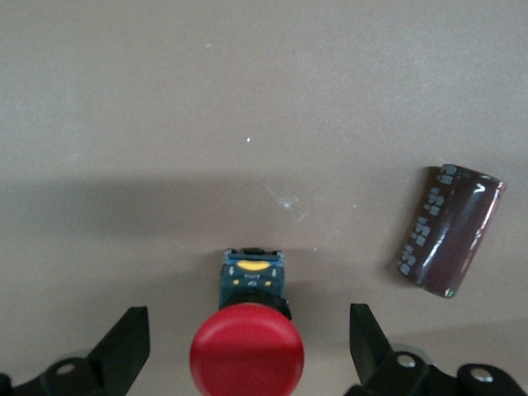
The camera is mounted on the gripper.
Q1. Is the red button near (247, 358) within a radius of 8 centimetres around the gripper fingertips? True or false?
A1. true

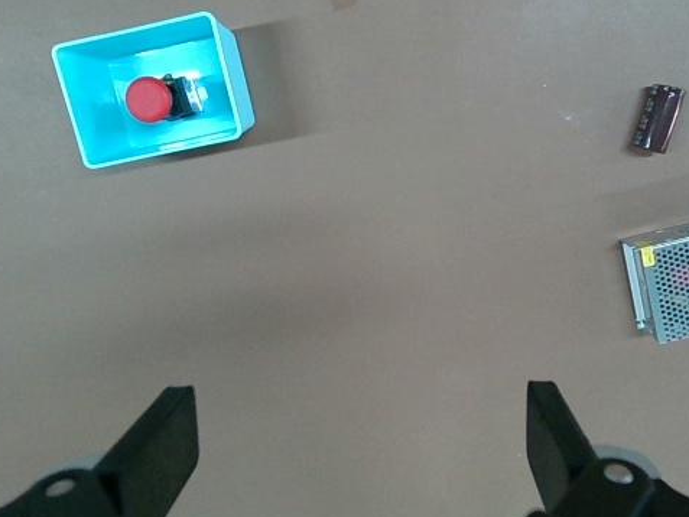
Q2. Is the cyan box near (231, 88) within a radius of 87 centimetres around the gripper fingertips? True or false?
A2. true

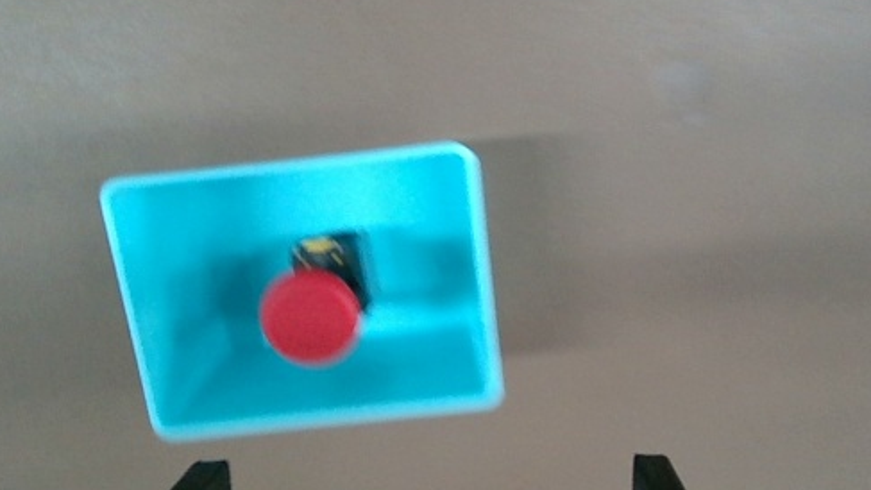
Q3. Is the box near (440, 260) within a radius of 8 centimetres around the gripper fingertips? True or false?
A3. false

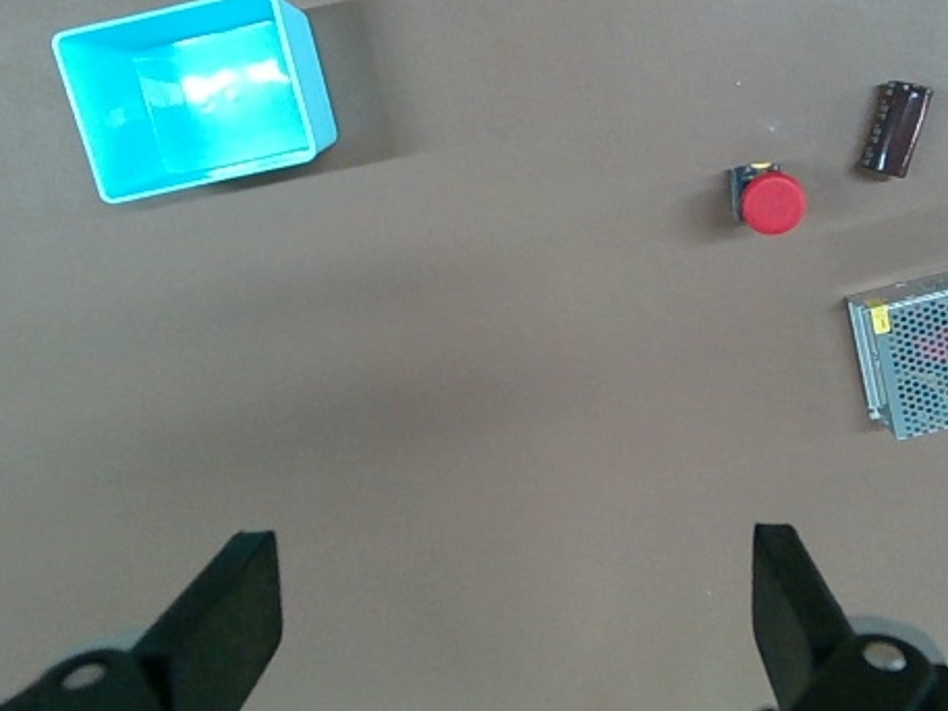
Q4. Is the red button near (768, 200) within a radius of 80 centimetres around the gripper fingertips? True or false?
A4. true

